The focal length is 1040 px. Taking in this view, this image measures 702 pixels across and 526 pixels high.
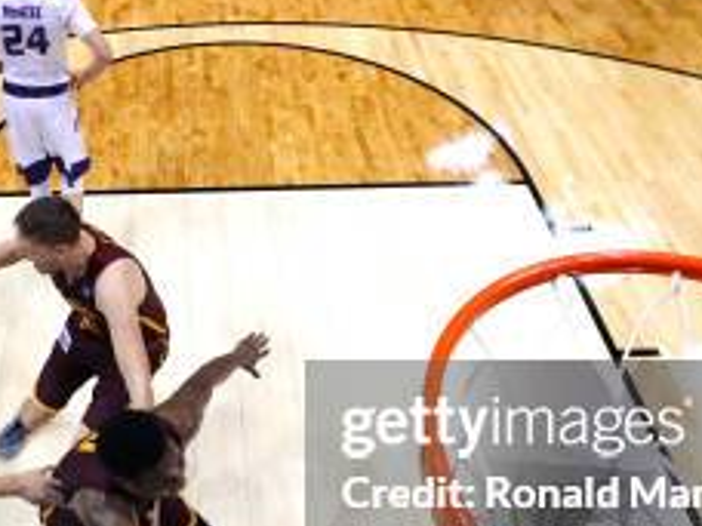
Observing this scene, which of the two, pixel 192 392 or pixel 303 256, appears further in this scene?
pixel 303 256

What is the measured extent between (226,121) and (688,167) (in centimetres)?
268

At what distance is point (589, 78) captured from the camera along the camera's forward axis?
7258 millimetres

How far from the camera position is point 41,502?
3.00m

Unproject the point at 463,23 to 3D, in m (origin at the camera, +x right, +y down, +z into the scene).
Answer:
(0.76, -1.71, 7.74)

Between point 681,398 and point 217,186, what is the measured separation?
2.58m

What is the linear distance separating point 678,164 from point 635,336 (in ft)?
5.34

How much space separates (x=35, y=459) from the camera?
168 inches

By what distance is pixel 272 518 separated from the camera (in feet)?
14.0

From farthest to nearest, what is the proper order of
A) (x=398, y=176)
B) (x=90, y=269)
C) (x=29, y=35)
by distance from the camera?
(x=398, y=176)
(x=29, y=35)
(x=90, y=269)

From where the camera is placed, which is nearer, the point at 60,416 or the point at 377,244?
the point at 60,416

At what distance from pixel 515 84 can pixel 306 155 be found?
1.64 meters

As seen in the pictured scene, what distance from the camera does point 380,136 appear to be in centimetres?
649

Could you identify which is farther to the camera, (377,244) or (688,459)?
(377,244)

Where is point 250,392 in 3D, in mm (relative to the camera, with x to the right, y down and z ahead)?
(-460, 587, 4757)

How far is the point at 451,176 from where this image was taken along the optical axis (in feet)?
20.4

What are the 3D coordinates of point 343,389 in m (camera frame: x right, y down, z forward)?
(-0.05, 0.57, 4.81)

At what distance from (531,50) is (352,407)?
3631 mm

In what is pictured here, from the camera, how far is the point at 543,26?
7779 mm

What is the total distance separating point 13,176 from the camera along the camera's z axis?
5814 millimetres

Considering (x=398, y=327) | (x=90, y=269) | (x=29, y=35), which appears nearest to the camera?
(x=90, y=269)

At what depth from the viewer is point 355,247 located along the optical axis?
220 inches

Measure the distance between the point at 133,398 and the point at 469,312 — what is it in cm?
110
